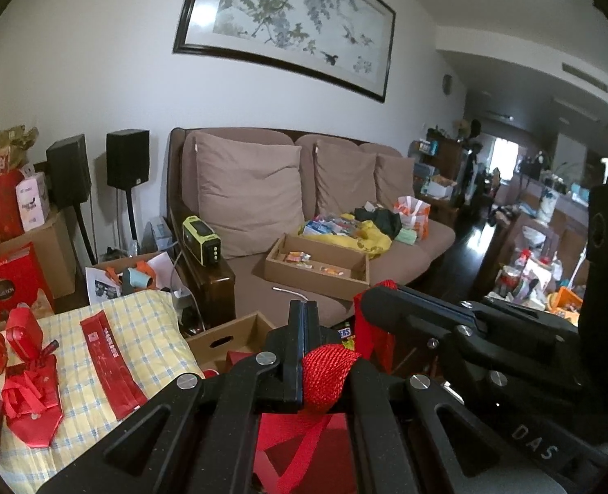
open cardboard box visible? (yes/no)
Yes
